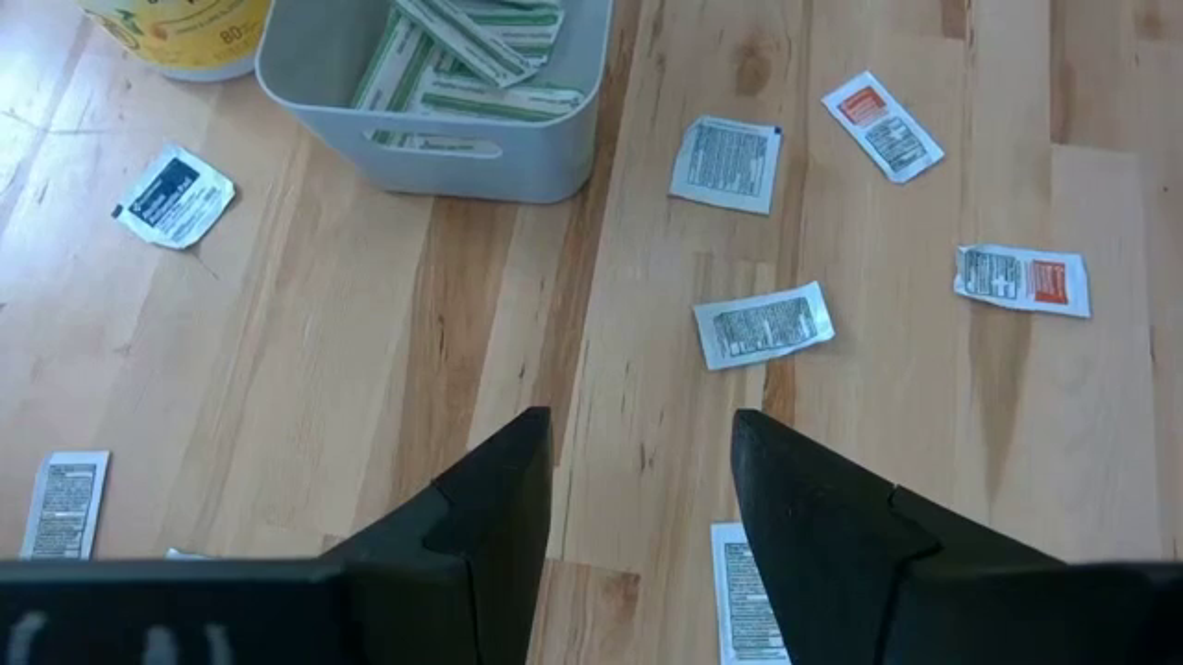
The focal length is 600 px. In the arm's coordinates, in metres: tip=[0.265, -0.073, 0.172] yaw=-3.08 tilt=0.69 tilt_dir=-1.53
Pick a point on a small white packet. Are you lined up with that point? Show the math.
Small white packet: pixel (1017, 278)
Going straight down, the gripper lands at: (616, 503)
Error right in the image ≈ 0.196 m
Error up in the image ≈ 0.102 m
Image right, in the arm's axes = (cos(yaw), sin(yaw)) = (cos(-3.08), sin(-3.08)) = (-0.998, -0.062)
Image up, in the arm's axes = (-sin(yaw), cos(yaw)) = (0.062, -0.998)
Move = error right × image right + error up × image up = 0.196 × (-0.998, -0.062) + 0.102 × (0.062, -0.998) = (-0.189, -0.114) m
New position = tip + move = (0.265, -0.073) + (-0.189, -0.114) = (0.076, -0.187) m
Distance to move = √((-0.189)² + (-0.114)²) = 0.221 m
Lined up (within 0.02 m)? 0.221 ≥ 0.02, so no
